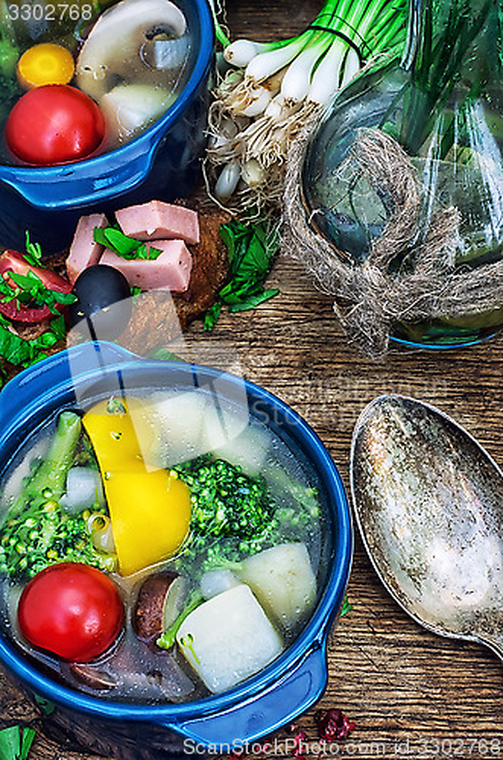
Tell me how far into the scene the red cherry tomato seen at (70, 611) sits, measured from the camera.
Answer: Looking through the camera, the red cherry tomato seen at (70, 611) is about 13.5 inches away.
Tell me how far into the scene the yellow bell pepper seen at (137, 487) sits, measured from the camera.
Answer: Looking through the camera, the yellow bell pepper seen at (137, 487) is about 14.4 inches away.
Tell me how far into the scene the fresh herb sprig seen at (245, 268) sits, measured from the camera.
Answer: Looking through the camera, the fresh herb sprig seen at (245, 268) is about 17.2 inches away.
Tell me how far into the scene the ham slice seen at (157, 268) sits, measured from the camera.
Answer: Looking through the camera, the ham slice seen at (157, 268) is about 16.3 inches away.
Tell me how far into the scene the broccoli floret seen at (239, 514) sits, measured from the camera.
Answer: Looking through the camera, the broccoli floret seen at (239, 514) is about 14.6 inches away.
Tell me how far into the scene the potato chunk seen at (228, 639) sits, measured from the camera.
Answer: Looking through the camera, the potato chunk seen at (228, 639) is about 13.9 inches away.
